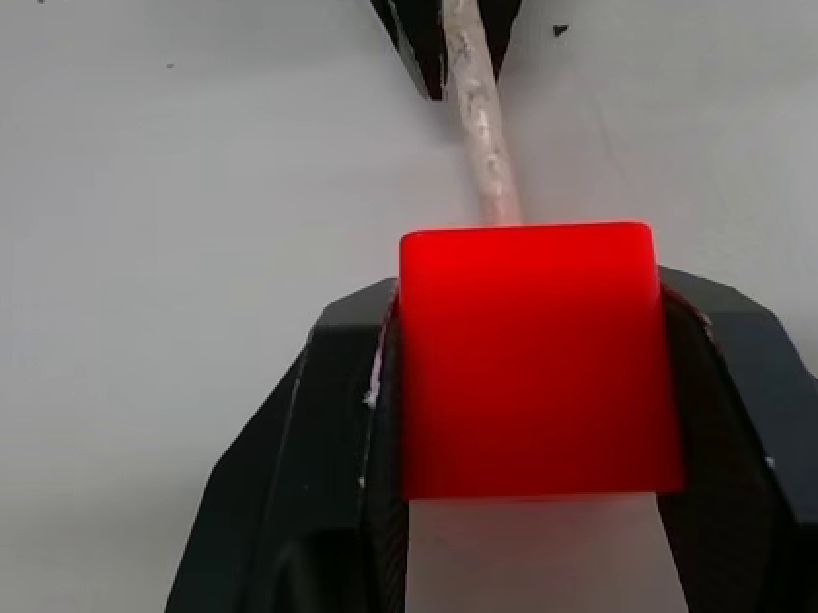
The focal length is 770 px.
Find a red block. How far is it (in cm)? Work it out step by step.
Pixel: (536, 382)
Endpoints: (532, 225), (543, 496)
Span in pixels = √((543 - 532)² + (496 - 225)²) = 271 px
Physical span ≈ 2.8 cm
Distance = focal length × physical span / span in pixels = 770 × 2.8 / 271 = 8.0 cm
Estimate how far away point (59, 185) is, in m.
0.11
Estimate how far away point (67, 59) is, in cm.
11.9
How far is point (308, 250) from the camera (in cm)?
10.7
